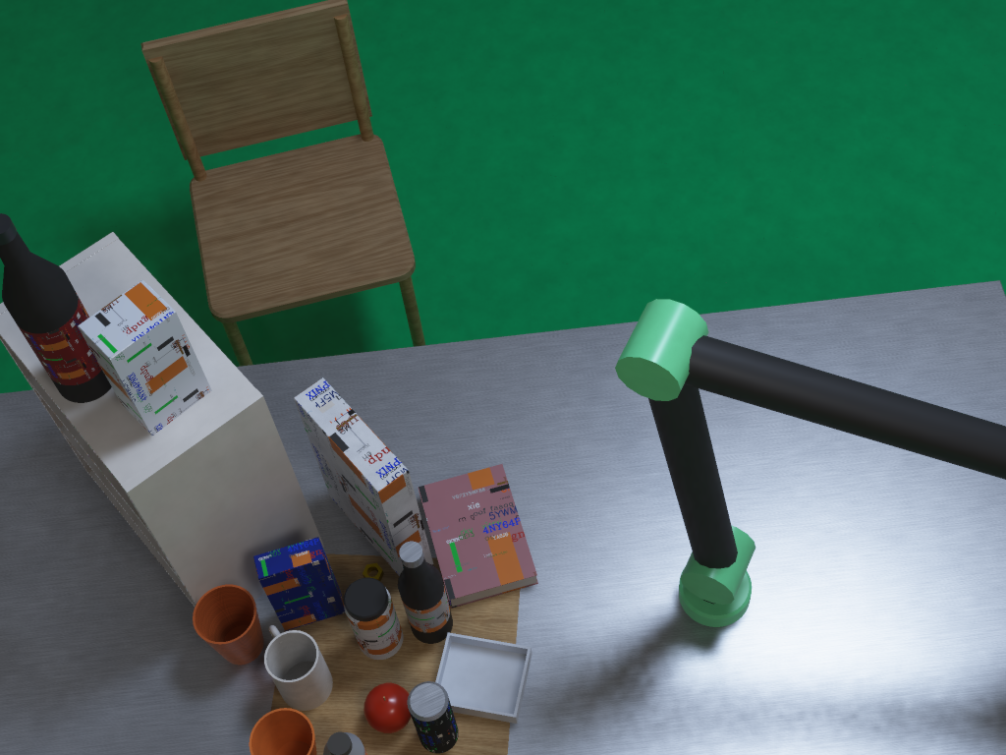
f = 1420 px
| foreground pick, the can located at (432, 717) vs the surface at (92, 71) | the can located at (432, 717) |
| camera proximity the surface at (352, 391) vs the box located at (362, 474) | the box located at (362, 474) |
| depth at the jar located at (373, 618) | 1.87 meters |
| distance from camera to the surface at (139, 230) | 3.67 meters |
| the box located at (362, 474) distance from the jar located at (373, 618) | 0.20 meters |
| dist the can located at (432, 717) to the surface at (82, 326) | 0.65 meters |
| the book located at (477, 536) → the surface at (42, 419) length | 0.74 meters |
